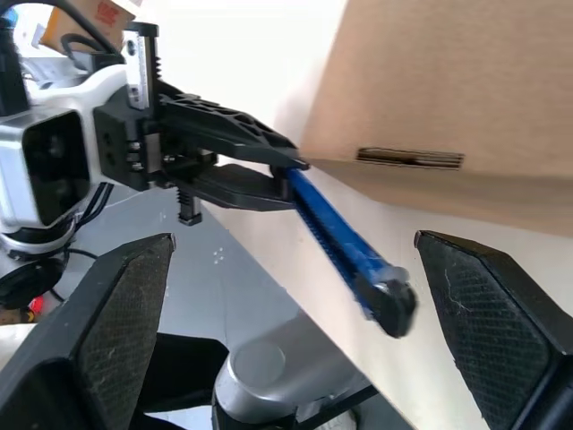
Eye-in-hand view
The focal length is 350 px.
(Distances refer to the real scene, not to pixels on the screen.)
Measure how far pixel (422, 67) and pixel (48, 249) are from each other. 29.7 centimetres
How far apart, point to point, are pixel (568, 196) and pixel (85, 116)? 17.9 centimetres
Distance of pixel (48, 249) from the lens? 28.2 centimetres
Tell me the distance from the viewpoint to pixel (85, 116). 15.7 centimetres
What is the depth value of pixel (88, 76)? 18.9 centimetres
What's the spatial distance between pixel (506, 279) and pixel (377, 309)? 2.8 centimetres
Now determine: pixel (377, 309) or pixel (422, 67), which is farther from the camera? pixel (422, 67)
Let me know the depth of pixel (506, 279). 6.6 centimetres
